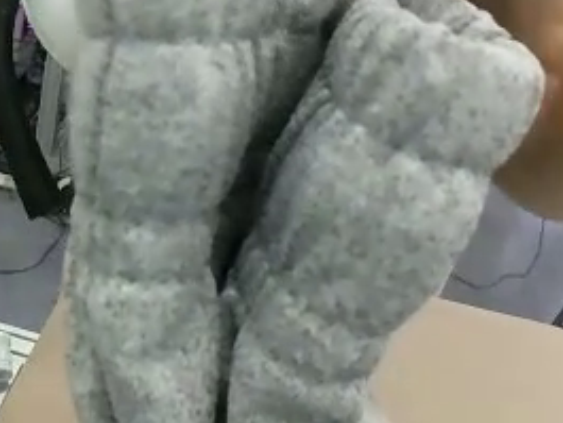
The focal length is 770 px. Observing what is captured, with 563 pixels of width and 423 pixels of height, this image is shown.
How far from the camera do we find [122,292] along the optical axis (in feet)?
0.239

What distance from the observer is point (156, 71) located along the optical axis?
0.066 metres

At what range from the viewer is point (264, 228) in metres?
0.078

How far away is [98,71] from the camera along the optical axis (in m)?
0.067

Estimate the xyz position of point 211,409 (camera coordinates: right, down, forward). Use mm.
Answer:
(-7, 21, 79)

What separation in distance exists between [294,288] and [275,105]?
1.8 centimetres

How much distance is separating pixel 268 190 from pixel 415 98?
18 mm

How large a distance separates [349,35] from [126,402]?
0.137ft

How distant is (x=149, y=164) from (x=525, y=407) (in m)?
0.772

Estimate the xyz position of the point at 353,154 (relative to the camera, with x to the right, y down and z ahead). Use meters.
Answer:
(0.007, -0.005, 0.071)

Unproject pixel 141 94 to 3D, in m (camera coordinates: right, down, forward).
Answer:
(-0.012, -0.010, 0.066)

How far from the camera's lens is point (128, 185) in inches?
2.72

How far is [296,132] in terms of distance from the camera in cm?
7.6

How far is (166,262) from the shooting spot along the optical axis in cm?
7.3

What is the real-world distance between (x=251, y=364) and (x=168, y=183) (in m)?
0.021

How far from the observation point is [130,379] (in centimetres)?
7.3

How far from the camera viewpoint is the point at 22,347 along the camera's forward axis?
0.839 metres

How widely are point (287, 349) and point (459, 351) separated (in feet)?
2.552
